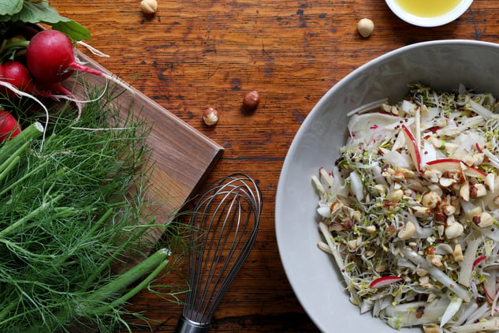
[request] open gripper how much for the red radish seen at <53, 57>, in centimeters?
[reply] Roughly 4.0 centimetres
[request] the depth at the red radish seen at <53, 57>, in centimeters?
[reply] Roughly 57.5 centimetres
